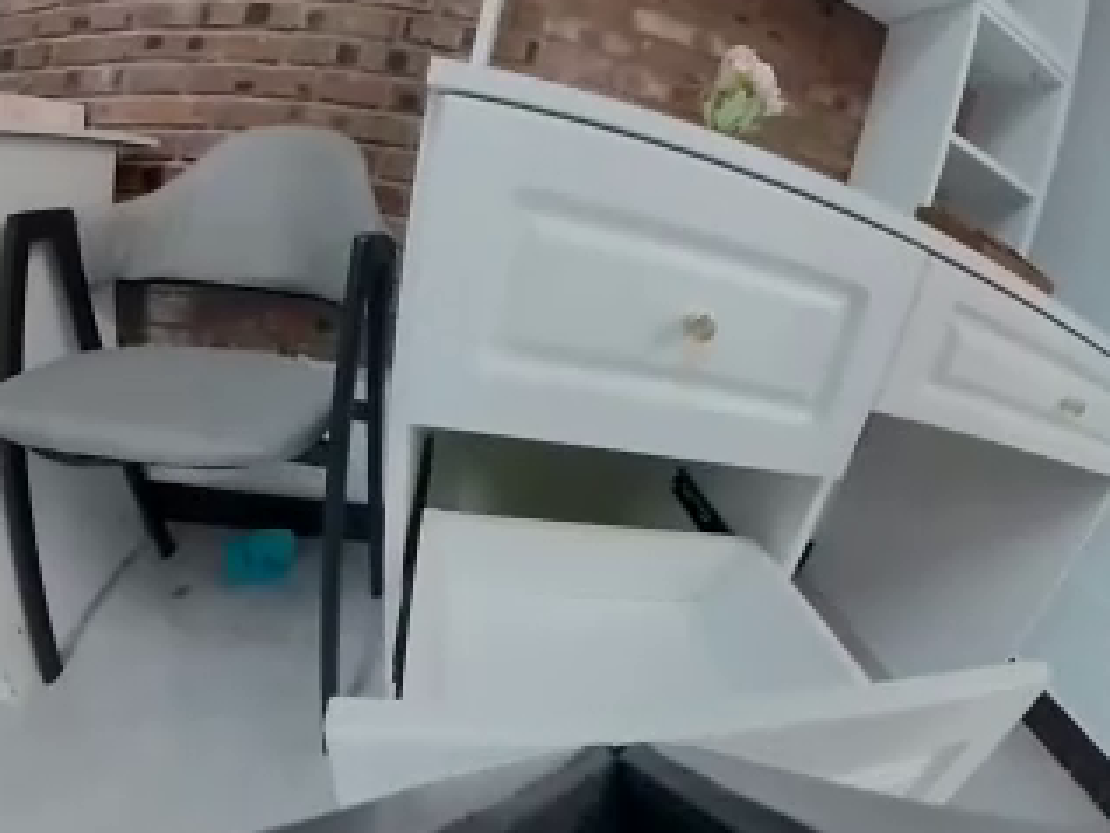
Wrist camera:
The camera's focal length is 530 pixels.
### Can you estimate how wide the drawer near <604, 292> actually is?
approx. 21.3 centimeters

